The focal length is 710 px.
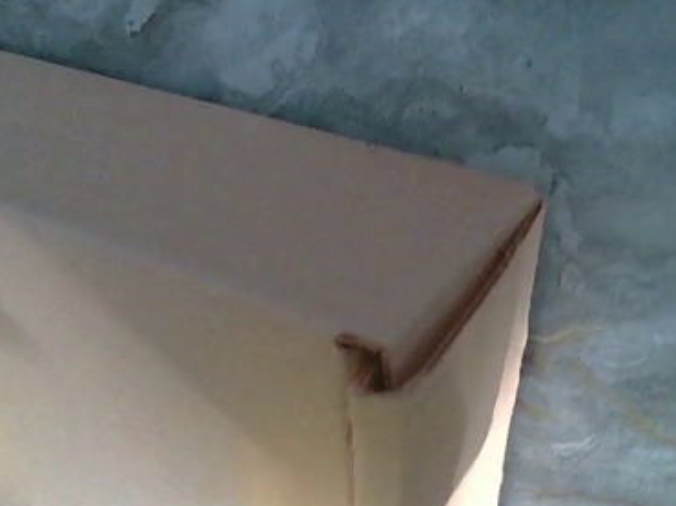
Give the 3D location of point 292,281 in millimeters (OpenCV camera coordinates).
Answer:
(-4, 3, 73)

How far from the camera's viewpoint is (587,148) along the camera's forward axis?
8.8 centimetres

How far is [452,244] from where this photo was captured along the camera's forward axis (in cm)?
7.8

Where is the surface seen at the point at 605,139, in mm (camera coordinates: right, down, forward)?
(33, -14, 86)

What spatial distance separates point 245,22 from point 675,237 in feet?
0.224

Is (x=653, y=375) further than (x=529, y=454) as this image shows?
No

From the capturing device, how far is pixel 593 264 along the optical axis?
9.5 centimetres

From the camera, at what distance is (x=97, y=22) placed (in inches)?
4.98

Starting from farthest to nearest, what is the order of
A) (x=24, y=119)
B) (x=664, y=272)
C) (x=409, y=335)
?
(x=24, y=119) > (x=664, y=272) > (x=409, y=335)

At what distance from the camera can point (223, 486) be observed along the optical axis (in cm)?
9.7

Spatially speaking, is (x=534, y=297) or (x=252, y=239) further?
(x=534, y=297)

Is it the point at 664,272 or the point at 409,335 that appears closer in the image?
the point at 409,335

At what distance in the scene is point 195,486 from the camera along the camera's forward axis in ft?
0.335

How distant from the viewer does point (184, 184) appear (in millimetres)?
92

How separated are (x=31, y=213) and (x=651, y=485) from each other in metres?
0.098

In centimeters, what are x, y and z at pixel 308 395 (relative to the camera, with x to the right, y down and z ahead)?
(-0.3, 1.5, 7.2)

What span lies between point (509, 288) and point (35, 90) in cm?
8.6

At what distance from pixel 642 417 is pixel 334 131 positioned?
0.209 ft

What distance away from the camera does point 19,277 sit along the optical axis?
98 mm

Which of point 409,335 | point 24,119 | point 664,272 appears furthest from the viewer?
point 24,119

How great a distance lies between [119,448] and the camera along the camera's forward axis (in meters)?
0.111

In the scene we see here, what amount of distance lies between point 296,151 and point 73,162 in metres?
0.029

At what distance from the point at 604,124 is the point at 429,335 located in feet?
0.122
